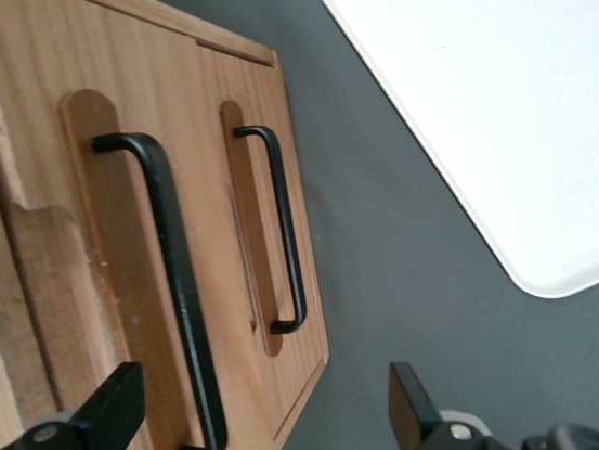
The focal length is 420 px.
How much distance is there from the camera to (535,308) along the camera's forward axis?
400 millimetres

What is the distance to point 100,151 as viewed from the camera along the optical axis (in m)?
0.18

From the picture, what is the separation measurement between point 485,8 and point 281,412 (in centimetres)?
38.8

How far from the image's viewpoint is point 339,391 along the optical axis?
1.636ft

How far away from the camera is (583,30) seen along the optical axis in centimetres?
34.1

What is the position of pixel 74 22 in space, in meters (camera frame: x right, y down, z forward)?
(-0.102, -0.091, 0.184)

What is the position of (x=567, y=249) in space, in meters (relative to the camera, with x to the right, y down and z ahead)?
(0.240, 0.022, 0.379)

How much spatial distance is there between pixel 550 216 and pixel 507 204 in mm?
37

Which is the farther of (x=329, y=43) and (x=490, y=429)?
(x=490, y=429)

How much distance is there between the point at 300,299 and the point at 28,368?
21.2 centimetres

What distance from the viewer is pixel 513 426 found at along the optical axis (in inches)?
17.07

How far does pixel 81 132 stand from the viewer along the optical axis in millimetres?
178

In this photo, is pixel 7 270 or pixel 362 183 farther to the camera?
pixel 362 183

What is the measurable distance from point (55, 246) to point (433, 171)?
0.34 metres

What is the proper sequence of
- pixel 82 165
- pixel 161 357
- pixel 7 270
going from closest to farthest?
pixel 7 270 < pixel 82 165 < pixel 161 357

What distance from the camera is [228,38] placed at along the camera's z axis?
0.34m

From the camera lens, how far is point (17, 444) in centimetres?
9.3

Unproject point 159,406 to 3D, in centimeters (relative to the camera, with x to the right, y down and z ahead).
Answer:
(-6.9, 9.0, 20.3)

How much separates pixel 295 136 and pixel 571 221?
27.2 centimetres

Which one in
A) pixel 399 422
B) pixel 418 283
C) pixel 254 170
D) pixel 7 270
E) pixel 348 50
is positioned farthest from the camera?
pixel 418 283

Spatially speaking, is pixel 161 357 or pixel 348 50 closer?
pixel 161 357

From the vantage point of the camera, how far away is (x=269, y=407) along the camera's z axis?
33.4 cm

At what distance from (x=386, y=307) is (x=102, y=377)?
32.8 centimetres
